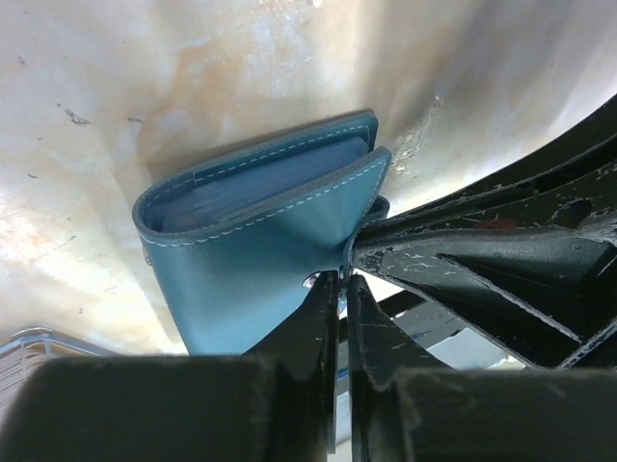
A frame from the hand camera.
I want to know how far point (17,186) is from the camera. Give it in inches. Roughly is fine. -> 4 inches
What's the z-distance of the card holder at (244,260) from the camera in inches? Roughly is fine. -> 5 inches
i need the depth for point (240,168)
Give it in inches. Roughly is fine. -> 5 inches
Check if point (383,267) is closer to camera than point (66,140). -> nope
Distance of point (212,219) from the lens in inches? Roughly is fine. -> 5 inches
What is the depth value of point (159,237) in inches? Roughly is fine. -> 4 inches
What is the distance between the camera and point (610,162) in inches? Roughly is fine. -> 4 inches
